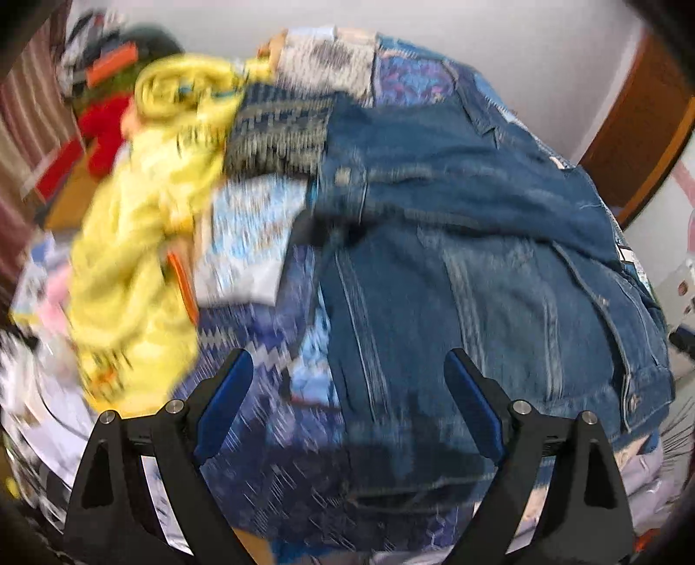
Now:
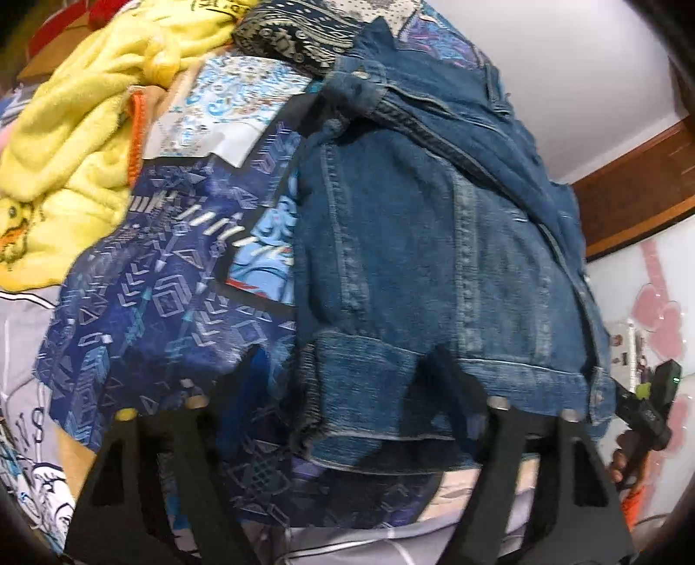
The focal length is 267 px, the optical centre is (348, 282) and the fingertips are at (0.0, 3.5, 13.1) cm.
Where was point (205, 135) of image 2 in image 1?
[239, 281]
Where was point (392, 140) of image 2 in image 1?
[387, 232]
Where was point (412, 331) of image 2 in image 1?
[429, 405]
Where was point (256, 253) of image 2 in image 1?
[305, 376]
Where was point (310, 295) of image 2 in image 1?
[347, 397]
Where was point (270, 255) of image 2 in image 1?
[316, 374]
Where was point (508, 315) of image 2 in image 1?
[516, 365]
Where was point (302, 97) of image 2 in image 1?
[304, 215]
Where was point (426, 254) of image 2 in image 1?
[435, 333]
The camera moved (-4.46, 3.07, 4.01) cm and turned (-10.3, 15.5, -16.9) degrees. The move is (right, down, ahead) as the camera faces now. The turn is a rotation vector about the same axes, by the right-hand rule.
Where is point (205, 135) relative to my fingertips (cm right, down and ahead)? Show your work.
In image 1: (239, 281)
Lens distortion: too large to triangulate
Depth ≈ 16.3 cm
Right of the camera ≈ -11.2 cm
Down from the camera ≈ -11.4 cm
Offset = (right, down, depth) − fingertips = (-11.2, -11.4, 16.3) − (0.0, 3.5, 13.1) = (-11.2, -14.9, 3.2) cm
Is that point where the fingertips would close? no
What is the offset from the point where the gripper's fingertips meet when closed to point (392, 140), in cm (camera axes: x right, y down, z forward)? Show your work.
In image 1: (387, 232)
Lens distortion: too large to triangulate
Depth ≈ 18.4 cm
Right of the camera ≈ 3.4 cm
Down from the camera ≈ -11.0 cm
Offset = (right, down, depth) − fingertips = (3.4, -11.0, 18.4) − (0.0, 3.5, 13.1) = (3.4, -14.5, 5.3) cm
Is that point where the fingertips would close? no
